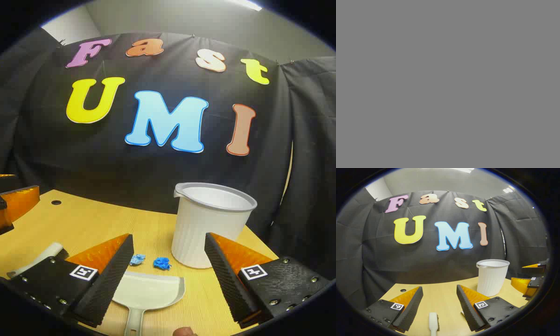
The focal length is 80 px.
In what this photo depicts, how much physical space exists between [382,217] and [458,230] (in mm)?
704

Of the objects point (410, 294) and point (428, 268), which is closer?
point (410, 294)

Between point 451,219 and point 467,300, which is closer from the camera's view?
point 467,300

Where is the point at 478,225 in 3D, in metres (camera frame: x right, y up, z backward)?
(0.278, 0.273, -0.600)

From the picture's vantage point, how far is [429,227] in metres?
0.518

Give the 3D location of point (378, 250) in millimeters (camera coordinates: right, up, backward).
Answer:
(-575, 21, -427)

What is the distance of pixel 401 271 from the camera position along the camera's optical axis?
0.479 m

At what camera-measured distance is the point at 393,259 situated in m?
0.460

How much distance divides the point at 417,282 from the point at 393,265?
0.790 feet

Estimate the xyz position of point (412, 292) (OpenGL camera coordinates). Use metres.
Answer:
(-0.055, -0.075, -0.094)

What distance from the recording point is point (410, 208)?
480mm

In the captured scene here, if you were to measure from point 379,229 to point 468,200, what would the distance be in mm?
932

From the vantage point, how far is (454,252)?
0.560 m

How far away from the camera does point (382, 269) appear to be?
43.5 centimetres

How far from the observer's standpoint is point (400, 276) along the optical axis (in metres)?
0.477

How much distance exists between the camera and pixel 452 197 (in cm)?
55.9

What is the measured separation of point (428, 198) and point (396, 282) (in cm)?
89.7

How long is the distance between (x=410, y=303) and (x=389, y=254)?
1.853 ft

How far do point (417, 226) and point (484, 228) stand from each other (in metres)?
0.591

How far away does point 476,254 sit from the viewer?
0.601 meters
